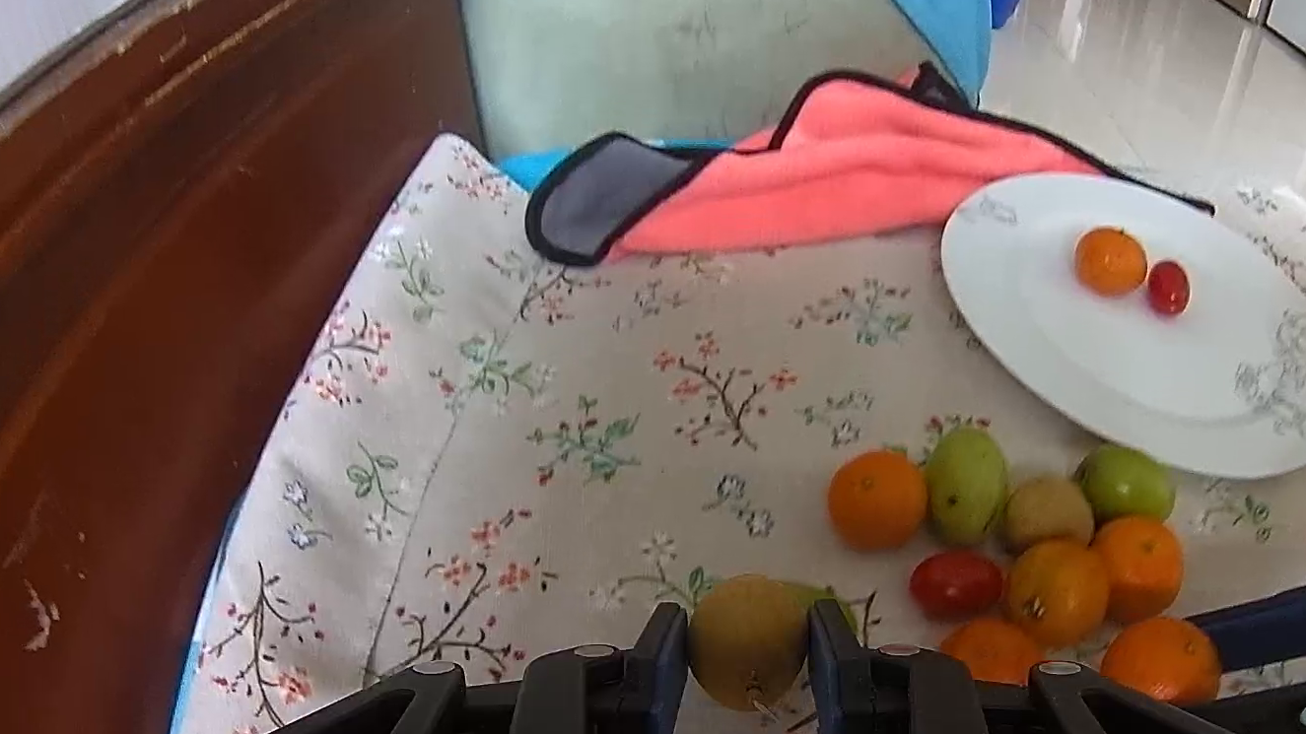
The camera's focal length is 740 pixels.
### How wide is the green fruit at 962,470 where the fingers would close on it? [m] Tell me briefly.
About 0.024 meters, judging by the image.

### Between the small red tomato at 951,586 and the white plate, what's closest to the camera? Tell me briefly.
The closer one is the small red tomato.

